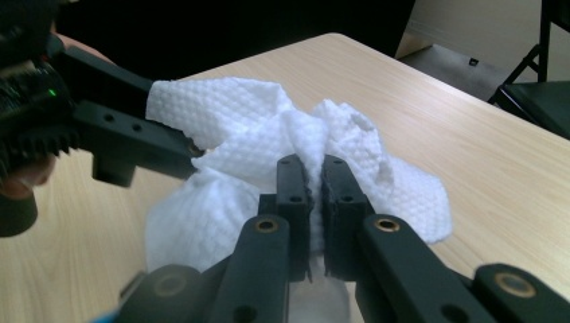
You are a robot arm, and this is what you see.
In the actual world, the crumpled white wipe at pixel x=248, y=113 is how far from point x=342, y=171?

4.2 cm

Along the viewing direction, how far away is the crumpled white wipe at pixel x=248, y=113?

10.5 cm

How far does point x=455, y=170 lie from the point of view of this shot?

31.5 cm

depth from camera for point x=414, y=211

9.7 cm

